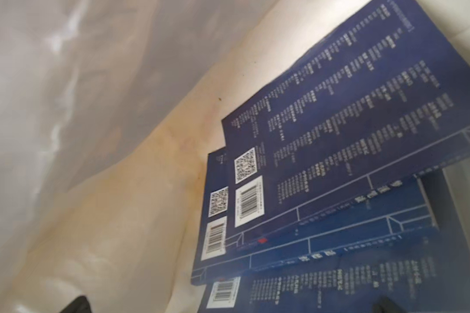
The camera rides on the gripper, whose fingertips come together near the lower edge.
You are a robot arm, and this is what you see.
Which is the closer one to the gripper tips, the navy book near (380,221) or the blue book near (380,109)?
It's the navy book that's closer.
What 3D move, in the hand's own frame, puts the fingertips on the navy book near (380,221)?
It's 3.2 inches right, 0.8 inches down and 2.6 inches forward in the gripper's frame.
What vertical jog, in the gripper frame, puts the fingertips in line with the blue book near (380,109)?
Move 1.0 inches up.
